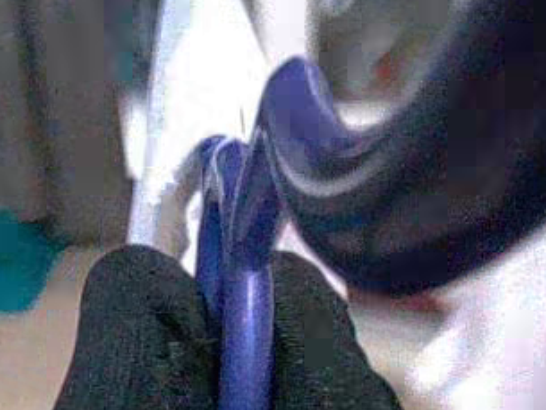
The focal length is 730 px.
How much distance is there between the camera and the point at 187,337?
0.072 meters

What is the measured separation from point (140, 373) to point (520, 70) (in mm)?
41

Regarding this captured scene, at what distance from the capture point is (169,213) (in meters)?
0.124

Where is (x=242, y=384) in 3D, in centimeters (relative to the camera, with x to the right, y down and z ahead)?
(-0.3, 1.7, 6.8)

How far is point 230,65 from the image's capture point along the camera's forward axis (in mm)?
134

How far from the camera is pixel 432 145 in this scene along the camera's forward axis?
0.060 metres

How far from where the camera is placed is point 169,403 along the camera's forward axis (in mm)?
63

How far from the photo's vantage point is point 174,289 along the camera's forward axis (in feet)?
0.257

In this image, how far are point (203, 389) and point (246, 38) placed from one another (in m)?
0.091

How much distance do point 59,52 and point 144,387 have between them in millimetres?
1162

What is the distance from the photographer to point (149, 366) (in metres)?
0.066

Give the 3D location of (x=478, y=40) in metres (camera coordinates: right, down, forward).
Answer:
(0.016, -0.013, 0.059)

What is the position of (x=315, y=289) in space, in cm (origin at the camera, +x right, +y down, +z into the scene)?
(0.5, 0.9, 8.3)

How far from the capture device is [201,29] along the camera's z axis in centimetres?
14.0

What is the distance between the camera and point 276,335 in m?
0.075

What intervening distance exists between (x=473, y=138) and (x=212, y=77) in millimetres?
79
